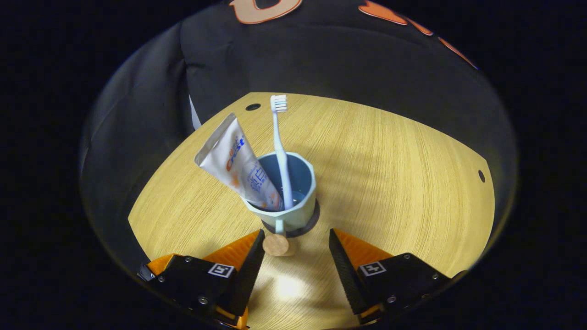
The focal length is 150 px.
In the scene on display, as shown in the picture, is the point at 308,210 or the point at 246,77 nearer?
the point at 308,210

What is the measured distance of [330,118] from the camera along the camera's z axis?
1.186 ft

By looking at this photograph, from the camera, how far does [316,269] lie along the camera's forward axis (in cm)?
16.2

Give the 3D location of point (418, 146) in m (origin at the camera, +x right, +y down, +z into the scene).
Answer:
(0.315, -0.066, 0.271)

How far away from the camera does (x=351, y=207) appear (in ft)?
0.706

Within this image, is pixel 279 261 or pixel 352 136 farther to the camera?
pixel 352 136

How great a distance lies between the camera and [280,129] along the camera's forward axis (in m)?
0.351

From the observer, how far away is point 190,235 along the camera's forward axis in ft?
0.665

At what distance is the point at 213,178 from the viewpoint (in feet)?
0.924

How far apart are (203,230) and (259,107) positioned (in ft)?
1.413

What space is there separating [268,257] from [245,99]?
0.584 m

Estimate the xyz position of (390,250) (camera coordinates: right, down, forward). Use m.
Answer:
(0.150, 0.144, 0.156)

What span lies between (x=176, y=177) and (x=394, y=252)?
516mm

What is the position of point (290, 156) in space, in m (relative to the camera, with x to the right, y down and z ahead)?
(-0.005, -0.016, 0.168)

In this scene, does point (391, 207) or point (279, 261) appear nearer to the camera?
point (279, 261)

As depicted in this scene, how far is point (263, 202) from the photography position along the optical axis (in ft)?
0.482

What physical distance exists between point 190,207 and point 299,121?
352mm

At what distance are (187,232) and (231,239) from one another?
0.111 metres

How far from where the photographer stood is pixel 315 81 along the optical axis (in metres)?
0.407

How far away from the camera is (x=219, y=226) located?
0.710 feet

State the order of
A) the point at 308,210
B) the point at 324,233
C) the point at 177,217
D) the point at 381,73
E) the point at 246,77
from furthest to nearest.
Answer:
the point at 246,77 > the point at 381,73 > the point at 177,217 > the point at 324,233 > the point at 308,210

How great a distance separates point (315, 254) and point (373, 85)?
20.60 inches

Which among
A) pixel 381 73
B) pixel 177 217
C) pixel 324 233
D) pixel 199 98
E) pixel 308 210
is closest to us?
pixel 308 210
